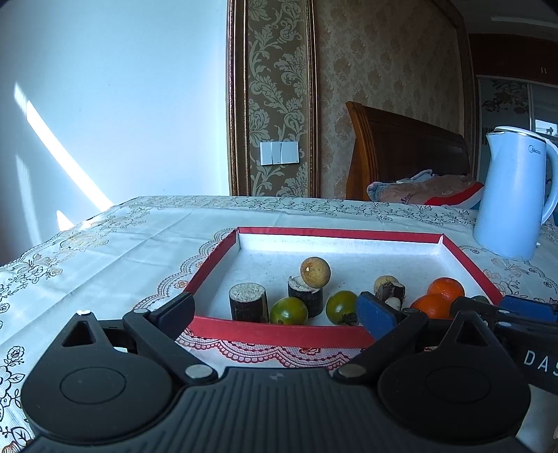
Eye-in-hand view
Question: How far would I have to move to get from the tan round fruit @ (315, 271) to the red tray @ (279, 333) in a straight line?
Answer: approx 2.6 inches

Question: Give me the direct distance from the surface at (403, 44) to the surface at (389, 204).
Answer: Best guess: 60.0 inches.

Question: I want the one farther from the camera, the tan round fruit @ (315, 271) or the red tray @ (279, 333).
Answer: The tan round fruit is more distant.

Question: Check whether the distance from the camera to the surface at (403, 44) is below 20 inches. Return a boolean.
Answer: False

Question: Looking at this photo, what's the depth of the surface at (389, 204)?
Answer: Depth: 24.6 inches.

